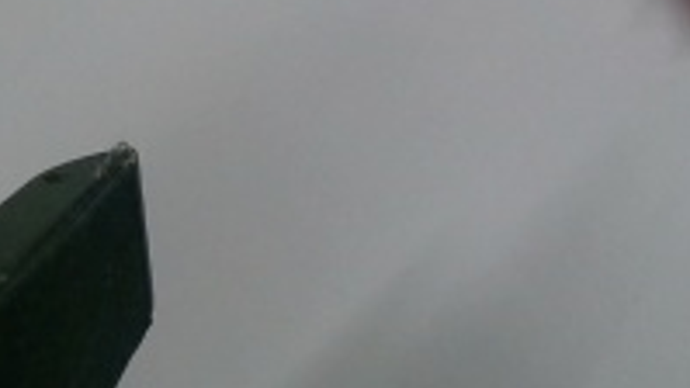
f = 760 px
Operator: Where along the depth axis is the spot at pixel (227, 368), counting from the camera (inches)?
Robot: About 5.8in.
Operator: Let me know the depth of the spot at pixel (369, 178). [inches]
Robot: 6.4in or so.
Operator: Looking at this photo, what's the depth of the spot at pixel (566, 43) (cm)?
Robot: The depth is 16.9cm.
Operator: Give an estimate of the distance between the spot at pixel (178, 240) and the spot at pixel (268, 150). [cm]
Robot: Looks like 2.7cm.
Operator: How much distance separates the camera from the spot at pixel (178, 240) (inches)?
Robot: Roughly 6.4in from the viewpoint.
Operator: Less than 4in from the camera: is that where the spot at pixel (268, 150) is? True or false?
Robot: false
